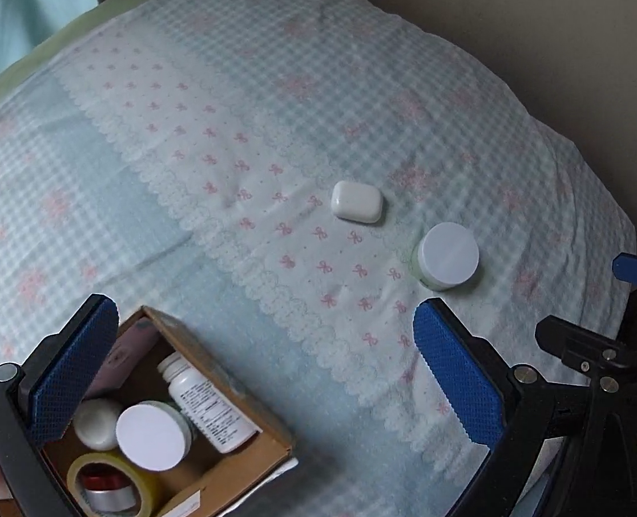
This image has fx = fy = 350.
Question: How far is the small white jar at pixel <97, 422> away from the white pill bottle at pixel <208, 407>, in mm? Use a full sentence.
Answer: The vector from the small white jar at pixel <97, 422> to the white pill bottle at pixel <208, 407> has a length of 115 mm.

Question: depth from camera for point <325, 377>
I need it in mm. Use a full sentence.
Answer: Along the camera's viewing axis, point <325, 377> is 354 mm out.

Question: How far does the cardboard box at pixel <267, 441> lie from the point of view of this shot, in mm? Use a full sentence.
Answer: The photo places the cardboard box at pixel <267, 441> at a depth of 273 mm.

